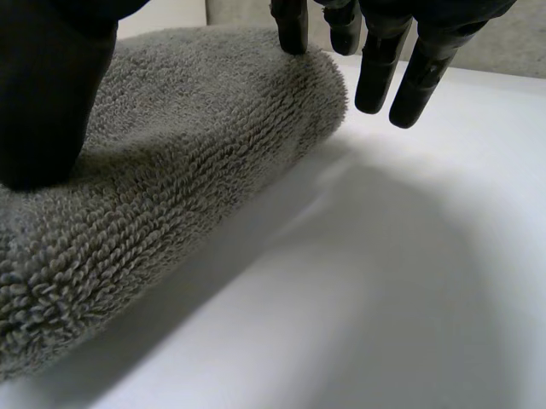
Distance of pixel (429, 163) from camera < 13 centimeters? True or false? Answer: false
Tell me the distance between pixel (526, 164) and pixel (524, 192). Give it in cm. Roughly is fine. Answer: ~5 centimeters
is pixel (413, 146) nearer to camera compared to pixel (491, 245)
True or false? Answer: false
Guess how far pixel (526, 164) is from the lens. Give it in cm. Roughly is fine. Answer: ~23 centimeters
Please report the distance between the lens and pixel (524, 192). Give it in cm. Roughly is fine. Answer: ~20 centimeters
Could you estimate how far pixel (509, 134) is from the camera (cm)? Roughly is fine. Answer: ~29 centimeters
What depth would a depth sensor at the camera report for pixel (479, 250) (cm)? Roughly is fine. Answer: ~16 centimeters
